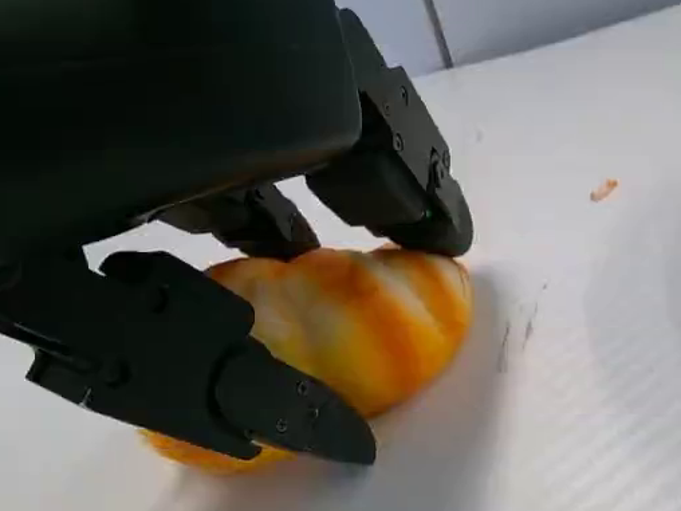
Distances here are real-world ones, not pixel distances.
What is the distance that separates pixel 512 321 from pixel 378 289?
0.05m

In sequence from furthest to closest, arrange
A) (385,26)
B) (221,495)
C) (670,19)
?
(385,26)
(670,19)
(221,495)

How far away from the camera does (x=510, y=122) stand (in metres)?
0.28

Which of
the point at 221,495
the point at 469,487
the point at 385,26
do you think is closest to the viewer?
the point at 469,487

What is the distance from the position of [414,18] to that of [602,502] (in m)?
0.41

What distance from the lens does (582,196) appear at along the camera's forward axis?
193 millimetres

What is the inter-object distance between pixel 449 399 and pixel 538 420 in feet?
0.08

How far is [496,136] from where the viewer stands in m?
0.27

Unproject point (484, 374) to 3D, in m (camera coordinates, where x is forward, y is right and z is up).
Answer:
(0.140, 0.039, -0.033)

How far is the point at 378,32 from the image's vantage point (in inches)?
17.61

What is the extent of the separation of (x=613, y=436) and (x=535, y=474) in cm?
1.9

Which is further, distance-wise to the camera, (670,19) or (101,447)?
(670,19)

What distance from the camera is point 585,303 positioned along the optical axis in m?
0.15

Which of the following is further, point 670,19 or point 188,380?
point 670,19

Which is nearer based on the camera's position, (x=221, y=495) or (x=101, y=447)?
(x=221, y=495)

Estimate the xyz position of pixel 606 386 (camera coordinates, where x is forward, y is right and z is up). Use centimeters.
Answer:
(12.1, 6.4, -3.2)

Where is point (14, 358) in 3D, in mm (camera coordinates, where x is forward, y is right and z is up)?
(291, -177, -56)

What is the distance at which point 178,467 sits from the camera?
0.16 meters

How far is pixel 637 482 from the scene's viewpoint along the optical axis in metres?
0.10

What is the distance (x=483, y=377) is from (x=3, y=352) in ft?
0.94

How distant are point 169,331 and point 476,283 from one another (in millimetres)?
116

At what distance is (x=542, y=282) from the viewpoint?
6.38 inches

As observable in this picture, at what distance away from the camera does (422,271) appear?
0.14m
